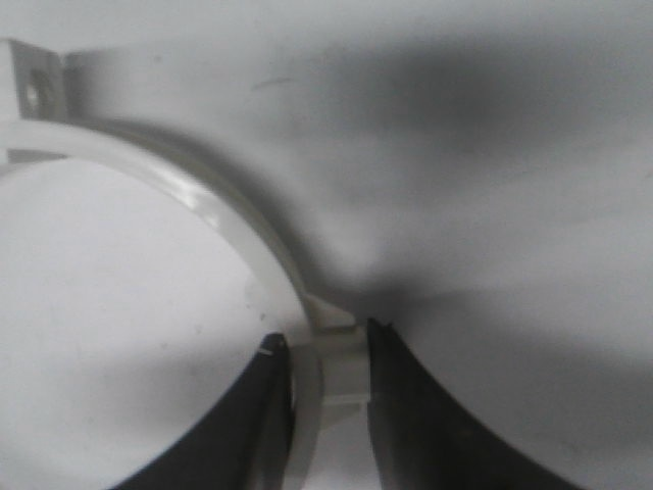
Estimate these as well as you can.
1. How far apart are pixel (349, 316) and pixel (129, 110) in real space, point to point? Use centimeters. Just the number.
7.5
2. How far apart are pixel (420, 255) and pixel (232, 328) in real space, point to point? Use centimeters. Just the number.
5.4
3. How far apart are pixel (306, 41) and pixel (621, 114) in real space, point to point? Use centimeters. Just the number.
7.8
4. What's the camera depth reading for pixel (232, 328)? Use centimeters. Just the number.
13.5
